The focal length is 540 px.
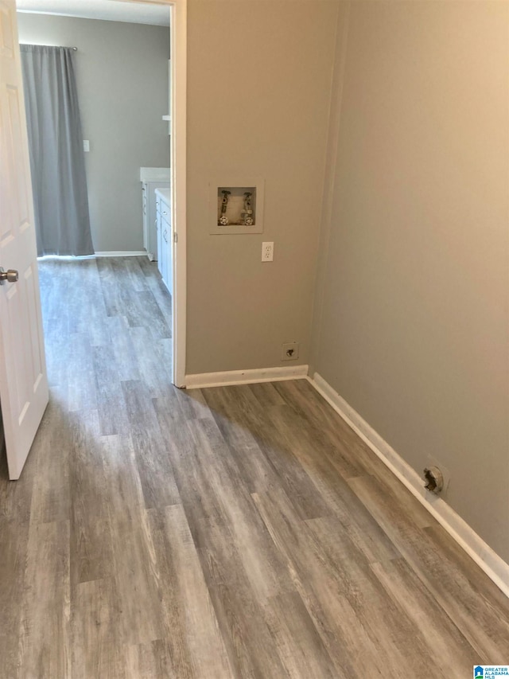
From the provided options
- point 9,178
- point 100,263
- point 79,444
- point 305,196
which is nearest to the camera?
point 9,178

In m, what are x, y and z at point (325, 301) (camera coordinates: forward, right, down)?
(3.29, 0.43, -0.23)

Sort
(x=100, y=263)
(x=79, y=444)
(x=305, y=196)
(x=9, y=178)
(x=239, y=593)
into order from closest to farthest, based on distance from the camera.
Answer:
(x=239, y=593), (x=9, y=178), (x=79, y=444), (x=305, y=196), (x=100, y=263)

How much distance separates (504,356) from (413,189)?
86 cm

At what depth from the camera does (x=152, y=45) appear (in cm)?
578

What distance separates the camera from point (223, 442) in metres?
2.80

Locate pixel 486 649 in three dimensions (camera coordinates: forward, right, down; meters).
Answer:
(1.72, 0.74, 0.98)

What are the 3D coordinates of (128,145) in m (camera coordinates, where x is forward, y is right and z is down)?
(6.04, -1.41, -2.16)

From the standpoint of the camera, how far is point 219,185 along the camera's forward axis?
9.92 feet

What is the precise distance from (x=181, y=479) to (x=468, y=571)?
1246mm

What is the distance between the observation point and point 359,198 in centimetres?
282

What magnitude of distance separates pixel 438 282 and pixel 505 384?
0.52 meters

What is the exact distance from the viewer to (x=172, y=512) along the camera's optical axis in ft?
7.48

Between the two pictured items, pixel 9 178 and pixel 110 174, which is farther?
pixel 110 174

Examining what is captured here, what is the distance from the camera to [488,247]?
193cm

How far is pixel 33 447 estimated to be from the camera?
2646mm

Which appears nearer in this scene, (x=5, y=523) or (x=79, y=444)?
(x=5, y=523)

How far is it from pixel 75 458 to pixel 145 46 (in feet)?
16.0

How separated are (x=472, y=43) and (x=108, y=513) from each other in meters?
2.28

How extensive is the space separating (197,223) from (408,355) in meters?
1.38

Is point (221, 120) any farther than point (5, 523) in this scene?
Yes

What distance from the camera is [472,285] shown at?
2037mm

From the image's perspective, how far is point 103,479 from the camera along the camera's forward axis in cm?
246
